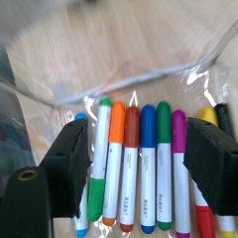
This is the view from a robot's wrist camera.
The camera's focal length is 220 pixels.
Which has the lower depth value, the markers located at x=142, y=169 or pixel x=68, y=47? Reply in plain English. When the markers located at x=142, y=169 and pixel x=68, y=47 are compared by distance to the camera, the closer is the markers located at x=142, y=169.
What is the depth value of pixel x=186, y=17? Reply in plain English. From the look of it, pixel x=186, y=17 is 10.4 in from the camera.
Distance of pixel x=6, y=163 from the lens? Reply in plain English. From where the picture was taken, pixel x=6, y=163 is about 10.9 in away.
Can you tell how far pixel x=203, y=20 is from the camera? Reply in plain English. Measured from the camera, pixel x=203, y=20 is 10.3 in away.
How far off is pixel x=16, y=179 from whoever took this picture? Reply in plain English. Seen from the camera, pixel x=16, y=179 lies at a depth of 2.6 in.
Camera distance of pixel x=86, y=223? Reply in plain English. From the viewpoint of this photo, pixel x=86, y=223 is 9.1 in away.
